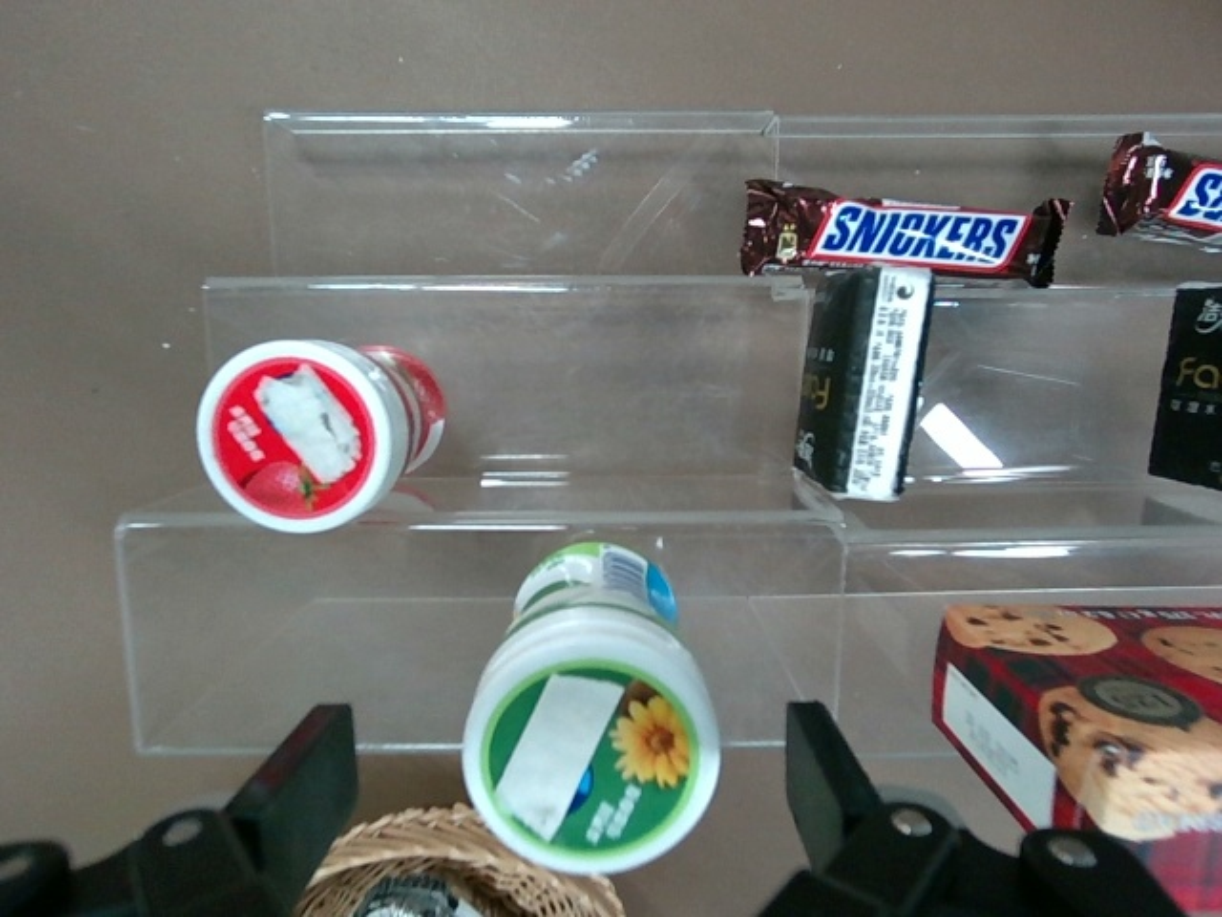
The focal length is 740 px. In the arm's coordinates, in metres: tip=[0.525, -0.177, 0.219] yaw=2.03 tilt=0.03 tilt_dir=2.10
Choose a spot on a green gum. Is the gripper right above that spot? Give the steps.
Green gum: at (594, 717)
Going straight down, the gripper lands at: (573, 712)
Error right in the picture ≈ 0.004 m
Error up in the picture ≈ 0.000 m
Picture right, in the arm's axes = (cos(yaw), sin(yaw)) = (cos(2.03), sin(2.03)) = (-0.443, 0.896)
Picture up, in the arm's axes = (-sin(yaw), cos(yaw)) = (-0.896, -0.443)
Move = error right × picture right + error up × picture up = 0.004 × (-0.443, 0.896) + 0.000 × (-0.896, -0.443) = (-0.002, 0.004) m
Goal = tip + move = (0.525, -0.177) + (-0.002, 0.004) = (0.523, -0.173) m
Length of the move = √((-0.002)² + 0.004²) = 0.004 m
Lined up (within 0.02 m)? 0.004 < 0.02, so yes
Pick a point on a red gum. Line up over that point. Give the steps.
Red gum: at (308, 436)
Going straight down, the gripper lands at: (573, 712)
Error right in the picture ≈ -0.074 m
Error up in the picture ≈ 0.055 m
Picture right, in the arm's axes = (cos(yaw), sin(yaw)) = (cos(2.03), sin(2.03)) = (-0.443, 0.896)
Picture up, in the arm's axes = (-sin(yaw), cos(yaw)) = (-0.896, -0.443)
Move = error right × picture right + error up × picture up = -0.074 × (-0.443, 0.896) + 0.055 × (-0.896, -0.443) = (-0.016, -0.091) m
Goal = tip + move = (0.525, -0.177) + (-0.016, -0.091) = (0.509, -0.268) m
Length of the move = √((-0.016)² + (-0.091)²) = 0.092 m
Lined up before moving (within 0.02 m)? 0.092 ≥ 0.02, so no
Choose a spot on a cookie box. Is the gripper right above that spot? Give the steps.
Cookie box: at (1089, 717)
Going straight down, the gripper lands at: (573, 712)
Error right in the picture ≈ 0.119 m
Error up in the picture ≈ -0.012 m
Picture right, in the arm's axes = (cos(yaw), sin(yaw)) = (cos(2.03), sin(2.03)) = (-0.443, 0.896)
Picture up, in the arm's axes = (-sin(yaw), cos(yaw)) = (-0.896, -0.443)
Move = error right × picture right + error up × picture up = 0.119 × (-0.443, 0.896) + (-0.012) × (-0.896, -0.443) = (-0.042, 0.112) m
Goal = tip + move = (0.525, -0.177) + (-0.042, 0.112) = (0.483, -0.065) m
Length of the move = √((-0.042)² + 0.112²) = 0.120 m
Lined up (within 0.02 m)? 0.120 ≥ 0.02, so no
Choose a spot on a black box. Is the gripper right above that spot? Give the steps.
Black box: at (860, 383)
Going straight down, the gripper lands at: (573, 712)
Error right in the picture ≈ 0.090 m
Error up in the picture ≈ 0.065 m
Picture right, in the arm's axes = (cos(yaw), sin(yaw)) = (cos(2.03), sin(2.03)) = (-0.443, 0.896)
Picture up, in the arm's axes = (-sin(yaw), cos(yaw)) = (-0.896, -0.443)
Move = error right × picture right + error up × picture up = 0.090 × (-0.443, 0.896) + 0.065 × (-0.896, -0.443) = (-0.098, 0.052) m
Goal = tip + move = (0.525, -0.177) + (-0.098, 0.052) = (0.427, -0.125) m
Length of the move = √((-0.098)² + 0.052²) = 0.111 m
Lined up (within 0.02 m)? 0.111 ≥ 0.02, so no
